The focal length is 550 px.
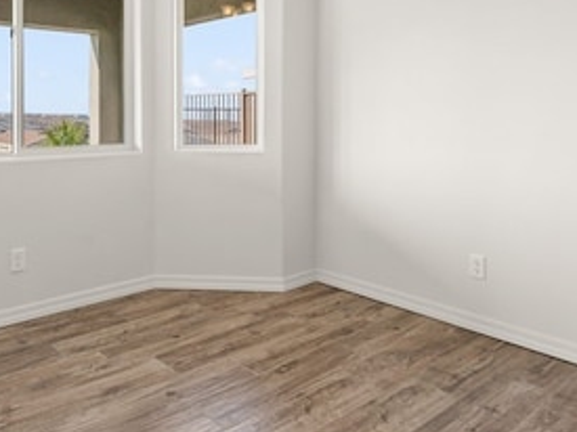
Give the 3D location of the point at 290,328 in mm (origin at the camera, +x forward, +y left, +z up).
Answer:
(3268, 10, -607)

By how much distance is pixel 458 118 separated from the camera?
3.25 meters

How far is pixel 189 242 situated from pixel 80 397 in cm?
154

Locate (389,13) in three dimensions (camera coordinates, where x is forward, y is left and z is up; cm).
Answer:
(344, -63, 131)

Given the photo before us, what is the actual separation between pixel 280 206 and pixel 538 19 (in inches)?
74.2

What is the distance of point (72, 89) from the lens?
11.1 feet

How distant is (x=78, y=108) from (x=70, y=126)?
0.46 feet

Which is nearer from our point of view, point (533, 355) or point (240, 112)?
point (533, 355)

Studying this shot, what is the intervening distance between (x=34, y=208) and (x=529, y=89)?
2.84 meters

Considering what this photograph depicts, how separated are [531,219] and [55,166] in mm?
2699

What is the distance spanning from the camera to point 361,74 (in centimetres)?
365

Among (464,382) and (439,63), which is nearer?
(464,382)

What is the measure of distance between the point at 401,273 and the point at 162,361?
5.35 ft

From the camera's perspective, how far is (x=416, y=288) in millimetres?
3609

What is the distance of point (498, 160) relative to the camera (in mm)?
3137

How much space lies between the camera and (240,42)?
373 cm

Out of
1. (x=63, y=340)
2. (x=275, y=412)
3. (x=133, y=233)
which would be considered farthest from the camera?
(x=133, y=233)

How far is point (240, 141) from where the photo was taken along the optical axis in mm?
3821

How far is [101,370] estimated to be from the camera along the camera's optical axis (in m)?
2.67

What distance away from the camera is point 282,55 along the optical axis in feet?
12.0

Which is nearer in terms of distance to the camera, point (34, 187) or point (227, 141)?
point (34, 187)

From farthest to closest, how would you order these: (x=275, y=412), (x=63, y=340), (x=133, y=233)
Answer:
(x=133, y=233) → (x=63, y=340) → (x=275, y=412)

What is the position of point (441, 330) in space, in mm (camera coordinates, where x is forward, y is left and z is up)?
(3353, -835, -607)
